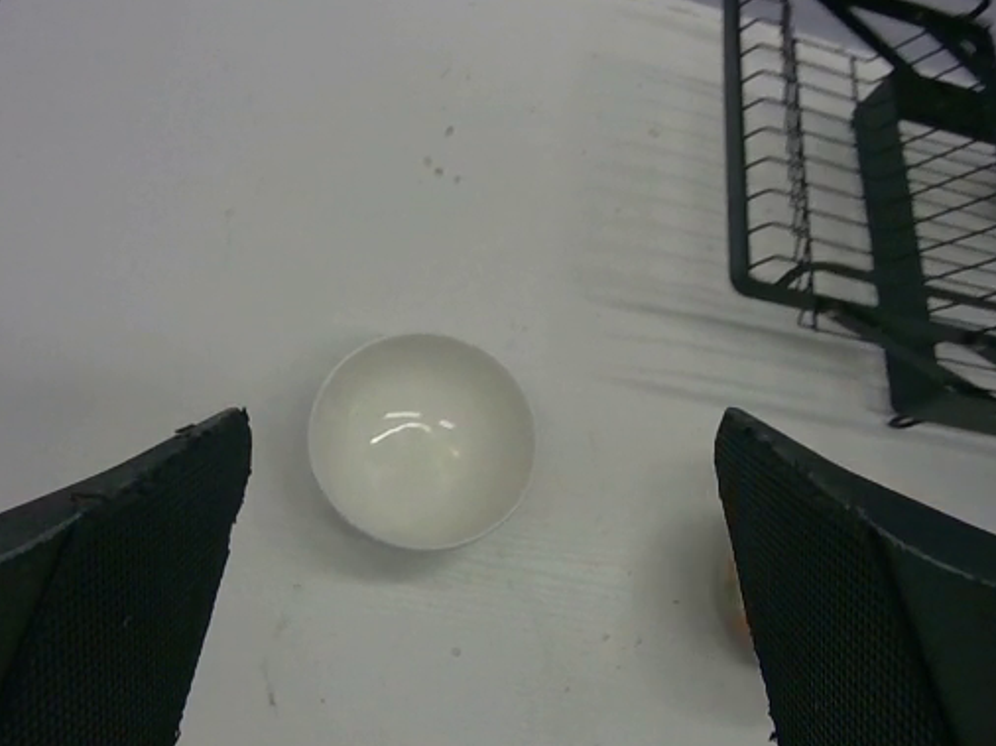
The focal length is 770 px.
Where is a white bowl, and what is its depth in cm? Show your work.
Location: (422, 426)
Opposite edges: (422, 335), (422, 548)
Size in the image = 548 − 335 = 213 px
True size ≈ 11.9 cm
Depth = focal length × true size ÷ size in the image = 770 × 11.9 ÷ 213 = 43.0 cm
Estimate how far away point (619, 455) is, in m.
0.486
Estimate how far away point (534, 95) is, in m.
0.589
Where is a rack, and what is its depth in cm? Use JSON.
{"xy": [882, 219], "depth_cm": 56.3}
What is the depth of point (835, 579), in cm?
9.6
